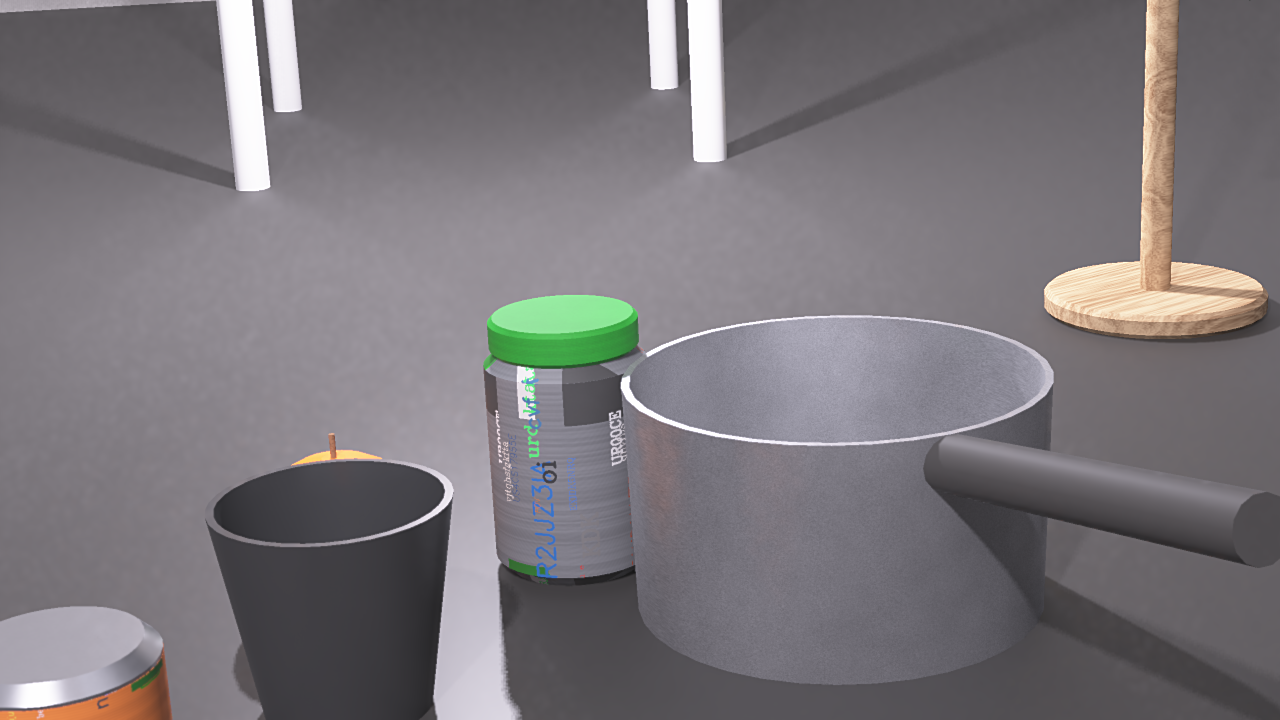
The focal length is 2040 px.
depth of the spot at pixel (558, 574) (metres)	0.851
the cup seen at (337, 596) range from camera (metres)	0.704
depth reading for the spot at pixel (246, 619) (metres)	0.723
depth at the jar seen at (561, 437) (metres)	0.833
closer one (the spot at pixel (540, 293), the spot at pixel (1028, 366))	spot at pixel (1028, 366)
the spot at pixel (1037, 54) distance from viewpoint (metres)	2.164
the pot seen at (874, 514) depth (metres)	0.736
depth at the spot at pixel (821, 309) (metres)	1.250
